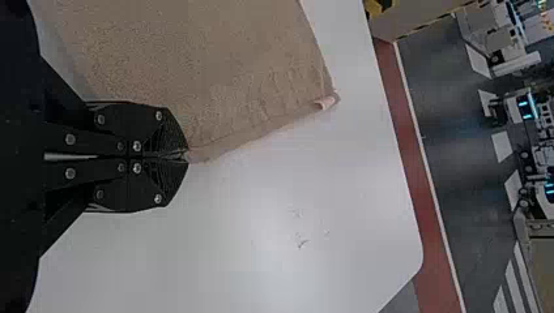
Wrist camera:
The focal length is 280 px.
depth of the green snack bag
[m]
I can't see the green snack bag here.
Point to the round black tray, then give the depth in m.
I don't see any round black tray in this image.
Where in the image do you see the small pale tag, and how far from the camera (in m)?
(x=324, y=103), 0.41 m
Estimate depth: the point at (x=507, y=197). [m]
I'd say 5.27 m.
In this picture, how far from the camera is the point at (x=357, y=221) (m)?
That's 0.41 m.
